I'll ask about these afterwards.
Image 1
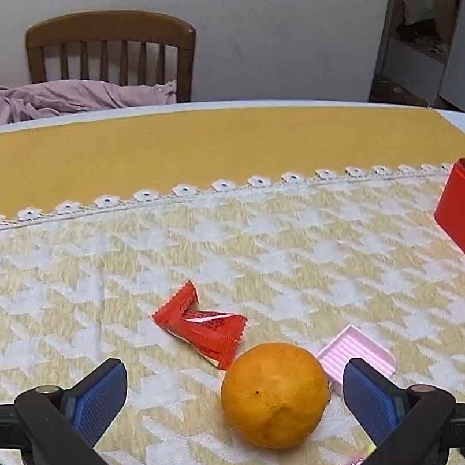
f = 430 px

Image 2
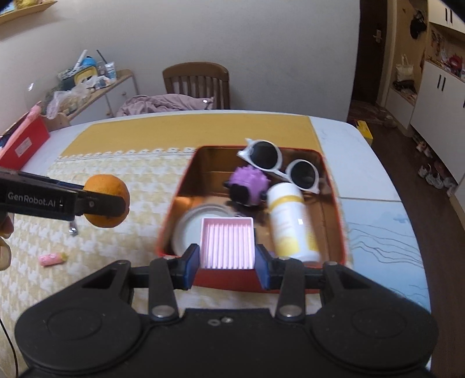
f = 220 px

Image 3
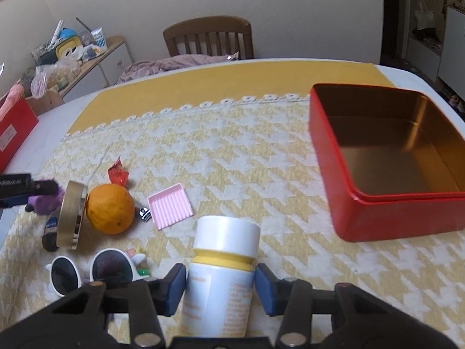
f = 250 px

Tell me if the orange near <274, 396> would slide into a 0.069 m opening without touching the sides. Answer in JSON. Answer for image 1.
{"answer": true}
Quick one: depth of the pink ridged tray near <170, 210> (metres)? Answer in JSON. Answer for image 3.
{"answer_m": 0.265}
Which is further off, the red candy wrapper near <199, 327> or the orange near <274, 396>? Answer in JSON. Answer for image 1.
{"answer": "red candy wrapper"}
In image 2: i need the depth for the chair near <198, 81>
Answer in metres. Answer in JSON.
{"answer_m": 1.054}
